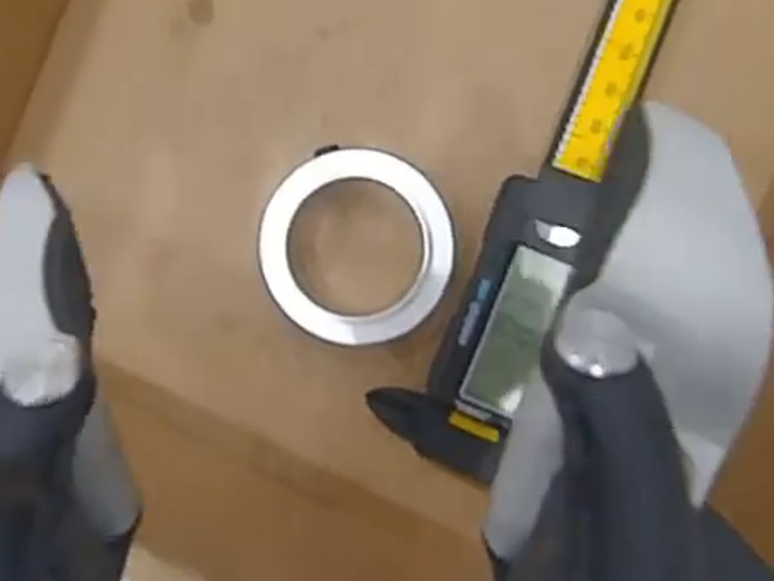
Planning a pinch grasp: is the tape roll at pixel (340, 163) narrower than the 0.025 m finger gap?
no

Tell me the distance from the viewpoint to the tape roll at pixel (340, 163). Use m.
0.208 m

